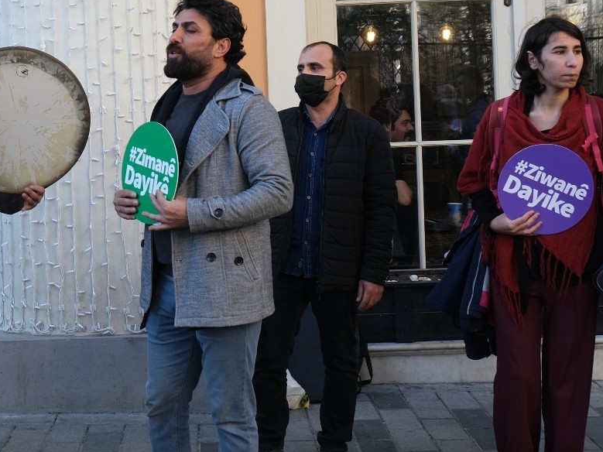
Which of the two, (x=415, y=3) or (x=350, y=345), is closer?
(x=350, y=345)

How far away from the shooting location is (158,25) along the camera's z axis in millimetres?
4841

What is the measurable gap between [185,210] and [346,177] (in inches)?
46.6

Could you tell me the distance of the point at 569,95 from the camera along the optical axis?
12.9ft

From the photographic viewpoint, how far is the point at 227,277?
331cm

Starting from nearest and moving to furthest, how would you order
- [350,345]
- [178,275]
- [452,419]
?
[178,275] < [350,345] < [452,419]

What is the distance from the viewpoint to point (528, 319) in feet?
13.1

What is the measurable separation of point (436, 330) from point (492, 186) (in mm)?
1957

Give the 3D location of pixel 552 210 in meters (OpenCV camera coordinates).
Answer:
(0.89, -0.06, 3.79)

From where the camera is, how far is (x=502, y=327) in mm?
4019

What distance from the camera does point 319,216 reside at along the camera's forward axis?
425 cm

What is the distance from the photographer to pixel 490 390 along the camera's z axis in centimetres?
575

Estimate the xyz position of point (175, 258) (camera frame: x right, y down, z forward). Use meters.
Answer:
(-0.42, 0.11, 3.36)

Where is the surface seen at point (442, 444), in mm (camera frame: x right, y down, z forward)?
(621, 981, 4801)

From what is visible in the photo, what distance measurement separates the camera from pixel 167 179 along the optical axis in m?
3.29

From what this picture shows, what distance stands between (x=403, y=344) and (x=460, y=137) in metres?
1.29

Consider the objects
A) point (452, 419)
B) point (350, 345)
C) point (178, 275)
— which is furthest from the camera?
point (452, 419)

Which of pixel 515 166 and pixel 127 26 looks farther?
pixel 127 26

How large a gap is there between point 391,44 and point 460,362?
186 cm

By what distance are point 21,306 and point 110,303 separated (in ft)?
1.54

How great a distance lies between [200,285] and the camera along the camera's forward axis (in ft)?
10.9

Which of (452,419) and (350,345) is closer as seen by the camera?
(350,345)

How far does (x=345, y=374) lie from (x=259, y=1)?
2.29 meters
